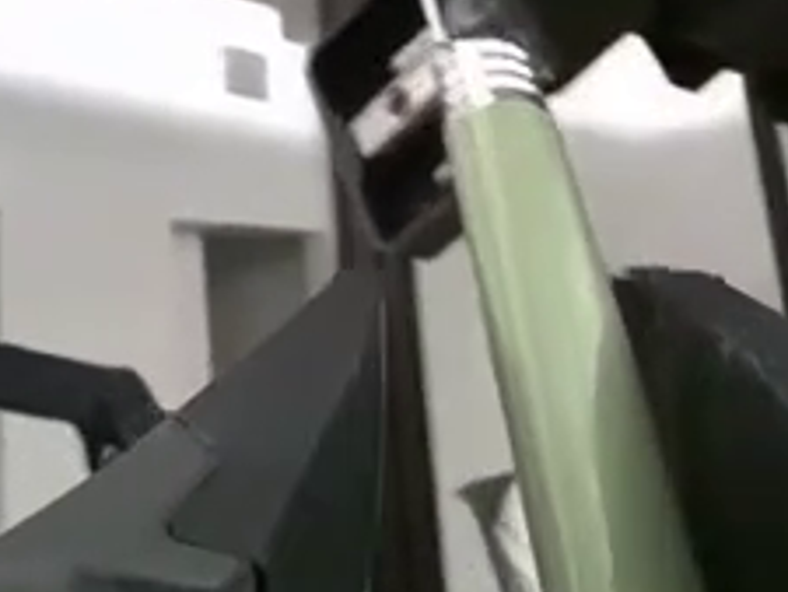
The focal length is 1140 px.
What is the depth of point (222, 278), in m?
4.687
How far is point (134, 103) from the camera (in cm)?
436.6
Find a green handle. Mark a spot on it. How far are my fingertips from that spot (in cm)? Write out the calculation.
Where the fingertips would meet: pixel (544, 326), depth ≈ 10.9 cm
Green handle: pixel (548, 387), depth ≈ 10.1 cm
Ahead = object depth - fingertip depth = 10.1 - 10.9 = -0.8 cm
Right of the fingertips ≈ 0.0 cm
Down from the fingertips ≈ 0.4 cm
Straight-line distance = √(ahead² + right² + down²) = √((-0.8)² + 0.0² + 0.4²) = 0.9 cm
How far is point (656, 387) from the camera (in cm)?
10.2
